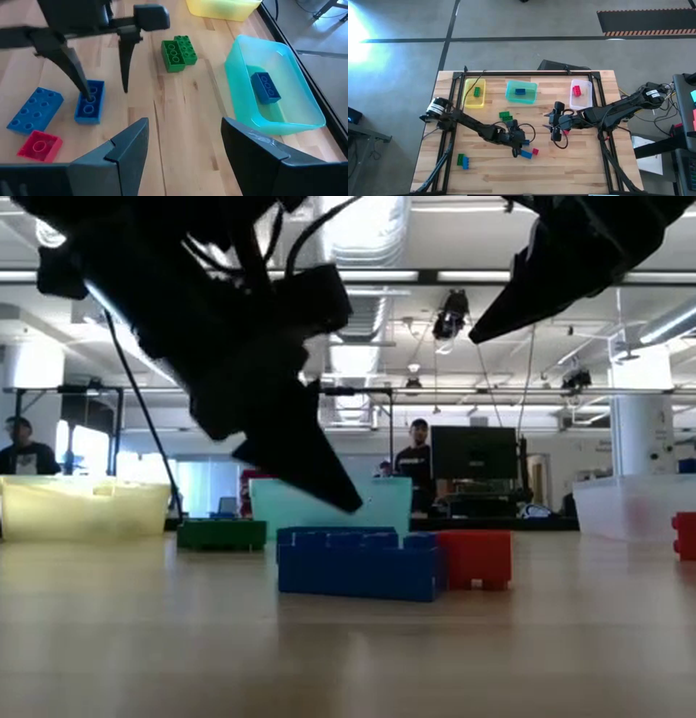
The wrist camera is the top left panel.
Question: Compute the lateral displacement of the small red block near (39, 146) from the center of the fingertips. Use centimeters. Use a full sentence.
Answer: Laterally, the small red block near (39, 146) lies away from the gripper tips by 17.2 cm left.

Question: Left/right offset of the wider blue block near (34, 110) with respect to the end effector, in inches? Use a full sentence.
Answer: Seen from the wrist camera, the wider blue block near (34, 110) is offset from the fingertips by 7.5 in left.

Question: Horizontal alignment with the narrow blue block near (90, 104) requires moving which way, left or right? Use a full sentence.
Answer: Relative to the end effector, the narrow blue block near (90, 104) falls on the left.

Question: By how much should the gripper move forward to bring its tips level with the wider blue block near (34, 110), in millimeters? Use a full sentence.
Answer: The remaining forward travel before the fingers are even with the wider blue block near (34, 110) is 109 mm.

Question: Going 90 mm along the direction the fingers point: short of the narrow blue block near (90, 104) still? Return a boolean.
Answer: True

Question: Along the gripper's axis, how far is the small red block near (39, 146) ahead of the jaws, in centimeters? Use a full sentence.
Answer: The along-axis distance from the fingertips to the small red block near (39, 146) works out to 8.0 cm.

